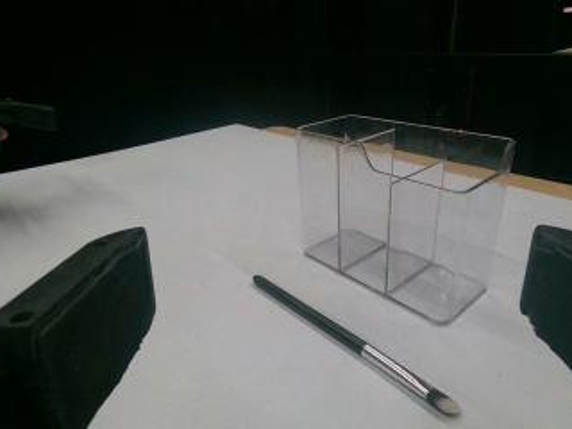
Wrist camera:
What's the camera depth reading for the surface at (49, 311)?
0.060 meters
Is the metal ferrule located at (392, 365) less than 0.3 meters away from where the picture was taken?
Yep
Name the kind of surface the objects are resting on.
They are on a flat white tabletop or covering.
How much further from the lens than the surface at (218, 353) is the surface at (186, 159)?
0.353 meters
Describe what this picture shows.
A clear plastic organizer with several compartments stands behind a dark-handled makeup brush on a white surface, with dark gripper fingers at the left and right edges.
Along the viewing direction, how far away is the surface at (84, 374)?
0.067 meters
